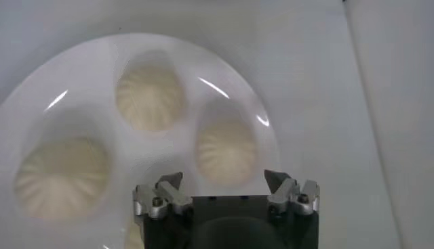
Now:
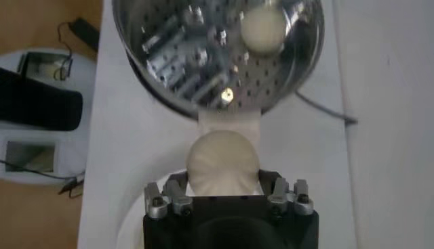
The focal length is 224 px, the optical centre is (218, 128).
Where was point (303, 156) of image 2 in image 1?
[292, 33]
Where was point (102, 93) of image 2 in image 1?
out of view
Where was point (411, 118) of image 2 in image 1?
out of view
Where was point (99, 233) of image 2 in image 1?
out of view
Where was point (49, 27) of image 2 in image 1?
out of view
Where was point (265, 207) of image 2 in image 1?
on the gripper
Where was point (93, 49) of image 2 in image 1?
out of view
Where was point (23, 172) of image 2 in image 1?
out of view
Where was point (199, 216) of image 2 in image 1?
on the gripper
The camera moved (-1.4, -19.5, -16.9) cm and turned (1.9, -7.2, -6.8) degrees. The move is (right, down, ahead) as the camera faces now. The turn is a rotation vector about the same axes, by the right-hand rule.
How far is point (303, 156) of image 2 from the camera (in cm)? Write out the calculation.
Match in image 1: (292, 33)
Lens distortion: small
With the camera's turn undone = (292, 33) rotated by (-1.9, 7.2, 6.8) degrees = (334, 48)
Parallax in y = 48 - 156 = -108 px
Pixels from centre = 48 - 128 = -80 px
Depth = (focal length · move down - pixels from centre · move ahead) / parallax = (224 · (-19.5) - (-80) · (-16.9)) / (-108) = (-4368 - 1352) / (-108) = -5720 / (-108) = 53.0 cm
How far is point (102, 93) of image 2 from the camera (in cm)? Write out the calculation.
Match in image 1: out of view, so can't triangulate
Depth by eye ≈ 47.8 cm
